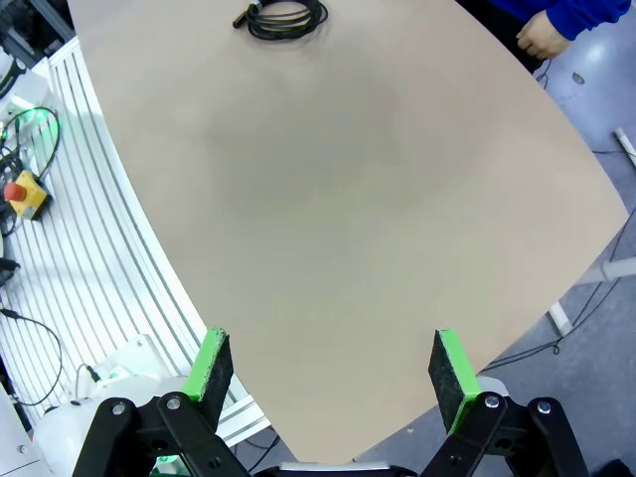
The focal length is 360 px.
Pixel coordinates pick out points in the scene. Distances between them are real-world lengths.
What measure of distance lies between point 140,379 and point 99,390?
78 millimetres

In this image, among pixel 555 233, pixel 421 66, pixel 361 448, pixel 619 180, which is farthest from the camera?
pixel 619 180

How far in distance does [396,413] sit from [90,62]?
0.748m

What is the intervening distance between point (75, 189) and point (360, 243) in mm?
598

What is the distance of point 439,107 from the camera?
451mm

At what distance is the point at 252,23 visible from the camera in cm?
46.8

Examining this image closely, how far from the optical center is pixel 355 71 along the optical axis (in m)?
0.466

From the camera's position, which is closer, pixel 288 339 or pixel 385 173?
pixel 288 339

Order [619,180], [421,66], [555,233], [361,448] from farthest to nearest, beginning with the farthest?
[619,180] → [421,66] → [555,233] → [361,448]

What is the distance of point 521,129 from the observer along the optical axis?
0.442 meters

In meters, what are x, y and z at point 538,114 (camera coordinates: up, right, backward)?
(0.198, 0.329, -0.445)

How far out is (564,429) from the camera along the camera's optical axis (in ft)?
0.244

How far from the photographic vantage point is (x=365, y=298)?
1.357 ft

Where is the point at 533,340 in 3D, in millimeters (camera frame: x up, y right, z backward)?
(-372, 850, -1220)

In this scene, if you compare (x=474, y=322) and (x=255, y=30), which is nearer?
(x=474, y=322)

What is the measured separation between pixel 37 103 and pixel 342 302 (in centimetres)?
86.6

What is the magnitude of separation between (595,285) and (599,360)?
13.21 inches

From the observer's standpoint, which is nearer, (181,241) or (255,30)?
(181,241)

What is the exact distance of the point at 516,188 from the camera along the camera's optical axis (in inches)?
16.85

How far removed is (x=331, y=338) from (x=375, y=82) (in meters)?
0.344

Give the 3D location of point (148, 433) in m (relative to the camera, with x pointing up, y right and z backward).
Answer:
(-0.054, -0.049, -0.086)

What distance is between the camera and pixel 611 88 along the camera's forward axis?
4.668ft

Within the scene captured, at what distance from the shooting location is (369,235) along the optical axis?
16.77 inches
